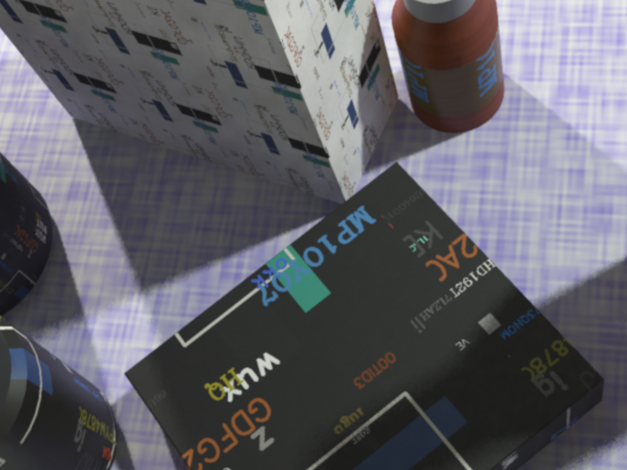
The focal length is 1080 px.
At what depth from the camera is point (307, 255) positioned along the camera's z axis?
0.453m

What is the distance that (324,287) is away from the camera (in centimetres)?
44.5

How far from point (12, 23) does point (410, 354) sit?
221 mm

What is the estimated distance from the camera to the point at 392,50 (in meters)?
0.523

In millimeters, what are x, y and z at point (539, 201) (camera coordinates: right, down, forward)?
(99, -15, 476)

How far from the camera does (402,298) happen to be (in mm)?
436

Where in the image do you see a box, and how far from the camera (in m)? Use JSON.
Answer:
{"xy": [366, 370], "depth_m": 0.427}

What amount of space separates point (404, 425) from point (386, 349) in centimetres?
3.2

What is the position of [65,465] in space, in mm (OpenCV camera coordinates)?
(-97, 91, 422)

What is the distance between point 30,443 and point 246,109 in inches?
6.14

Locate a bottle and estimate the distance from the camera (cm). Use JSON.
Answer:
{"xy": [449, 47], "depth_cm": 43.9}

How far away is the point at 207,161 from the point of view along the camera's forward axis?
51.9 cm

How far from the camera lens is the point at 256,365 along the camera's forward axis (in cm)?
43.7

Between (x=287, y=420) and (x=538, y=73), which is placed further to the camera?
(x=538, y=73)

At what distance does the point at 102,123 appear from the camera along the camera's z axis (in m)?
0.534

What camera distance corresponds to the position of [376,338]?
16.99 inches

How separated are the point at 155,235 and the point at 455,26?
0.173m

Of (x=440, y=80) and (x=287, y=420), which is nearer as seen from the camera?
(x=287, y=420)
